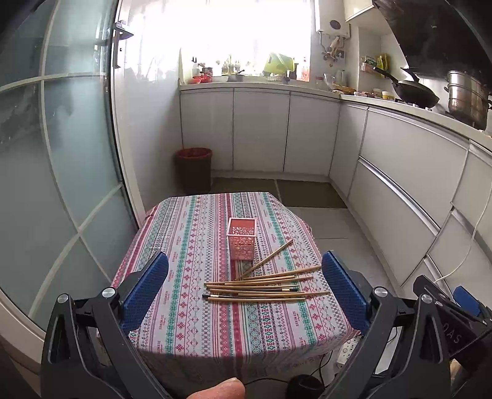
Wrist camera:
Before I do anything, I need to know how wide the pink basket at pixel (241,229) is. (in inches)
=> 2.7 inches
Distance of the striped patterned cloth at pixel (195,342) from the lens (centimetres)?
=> 31.1 centimetres
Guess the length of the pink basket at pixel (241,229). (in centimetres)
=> 12.2 centimetres
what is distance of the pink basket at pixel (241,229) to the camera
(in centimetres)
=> 54.5 centimetres
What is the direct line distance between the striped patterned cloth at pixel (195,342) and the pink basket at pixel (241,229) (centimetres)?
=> 33.7 centimetres
